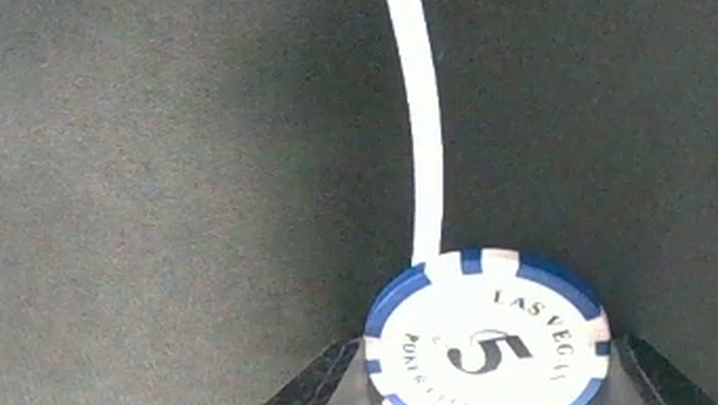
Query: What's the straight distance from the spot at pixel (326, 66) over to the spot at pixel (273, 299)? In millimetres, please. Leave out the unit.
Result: 43
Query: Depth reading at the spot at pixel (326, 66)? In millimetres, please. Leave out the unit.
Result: 123
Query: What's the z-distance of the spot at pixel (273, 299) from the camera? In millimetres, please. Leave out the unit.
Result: 148
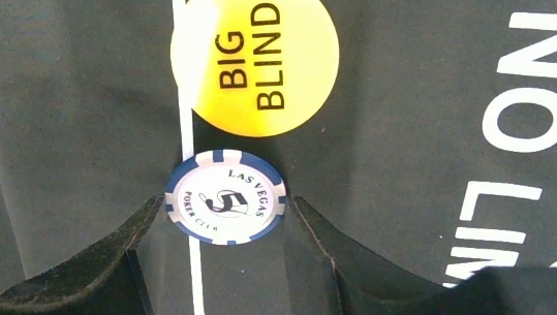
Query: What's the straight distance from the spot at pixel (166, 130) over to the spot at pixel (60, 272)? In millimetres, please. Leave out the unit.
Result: 73
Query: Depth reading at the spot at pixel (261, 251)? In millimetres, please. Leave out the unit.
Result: 171
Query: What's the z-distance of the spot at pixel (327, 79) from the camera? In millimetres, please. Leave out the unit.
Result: 137
